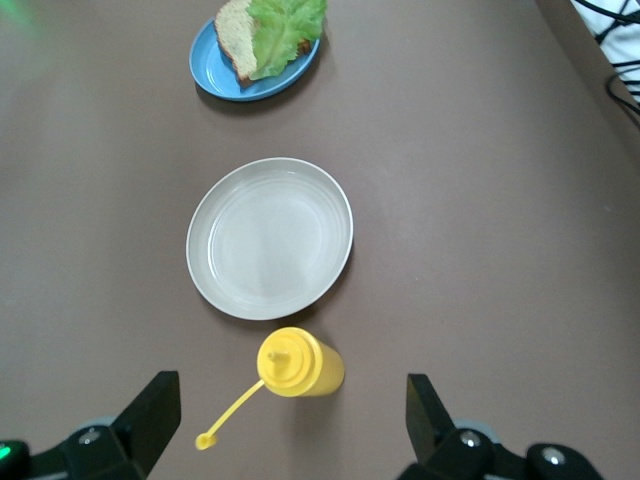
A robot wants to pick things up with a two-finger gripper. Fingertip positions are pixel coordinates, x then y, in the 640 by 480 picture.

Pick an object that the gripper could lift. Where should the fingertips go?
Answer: [[277, 409], [303, 316]]

